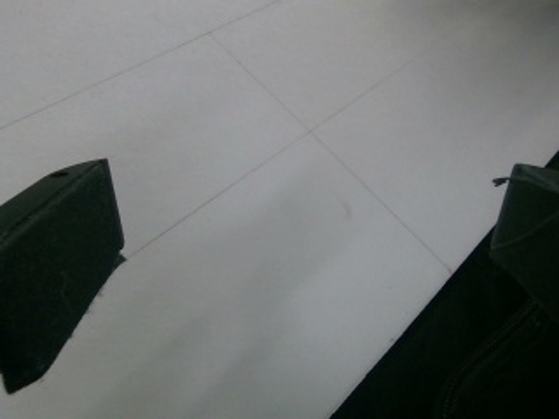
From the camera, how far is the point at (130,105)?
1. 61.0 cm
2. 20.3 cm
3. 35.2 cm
2.
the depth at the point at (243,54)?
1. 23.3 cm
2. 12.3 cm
1.
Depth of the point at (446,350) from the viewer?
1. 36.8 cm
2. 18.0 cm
2.
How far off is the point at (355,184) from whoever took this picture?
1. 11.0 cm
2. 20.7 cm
2.
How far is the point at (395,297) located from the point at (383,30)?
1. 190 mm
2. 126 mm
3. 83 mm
1.
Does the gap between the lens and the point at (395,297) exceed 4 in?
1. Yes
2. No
1.
